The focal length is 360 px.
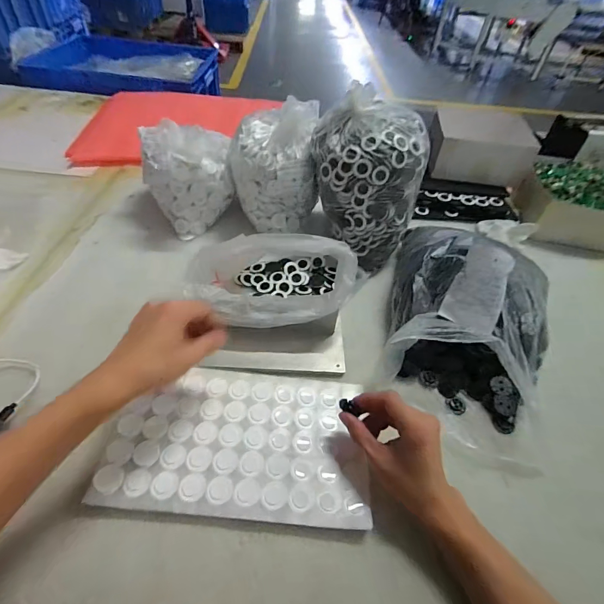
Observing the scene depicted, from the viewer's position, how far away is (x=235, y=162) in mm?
615

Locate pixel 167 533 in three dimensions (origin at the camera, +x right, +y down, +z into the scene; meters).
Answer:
(-0.134, 0.230, 0.353)

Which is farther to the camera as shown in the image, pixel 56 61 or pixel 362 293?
pixel 56 61

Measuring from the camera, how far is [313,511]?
364 mm

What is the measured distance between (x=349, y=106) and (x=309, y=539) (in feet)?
1.902

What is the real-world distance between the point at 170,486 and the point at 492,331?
16.98 inches

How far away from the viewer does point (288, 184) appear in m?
0.605

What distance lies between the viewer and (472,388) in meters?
0.482

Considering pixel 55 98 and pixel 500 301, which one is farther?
pixel 55 98

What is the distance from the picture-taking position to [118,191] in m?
0.739

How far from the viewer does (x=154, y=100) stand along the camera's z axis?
98.9 centimetres

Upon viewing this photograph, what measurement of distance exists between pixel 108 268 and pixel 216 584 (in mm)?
471

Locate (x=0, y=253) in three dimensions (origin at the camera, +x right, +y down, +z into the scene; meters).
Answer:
(-0.502, -0.081, 0.592)

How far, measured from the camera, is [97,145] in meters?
0.840

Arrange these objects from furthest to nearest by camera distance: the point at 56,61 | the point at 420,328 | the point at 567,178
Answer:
the point at 56,61 → the point at 567,178 → the point at 420,328

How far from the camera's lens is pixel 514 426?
1.507 feet

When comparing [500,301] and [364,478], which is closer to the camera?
[364,478]

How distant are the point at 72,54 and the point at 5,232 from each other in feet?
2.974

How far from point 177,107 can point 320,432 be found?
970 mm

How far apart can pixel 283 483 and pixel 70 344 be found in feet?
1.103

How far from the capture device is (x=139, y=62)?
48.44 inches

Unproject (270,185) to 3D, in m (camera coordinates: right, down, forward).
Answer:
(-0.053, -0.197, 0.599)

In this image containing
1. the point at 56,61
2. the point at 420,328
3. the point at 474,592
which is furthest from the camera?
the point at 56,61
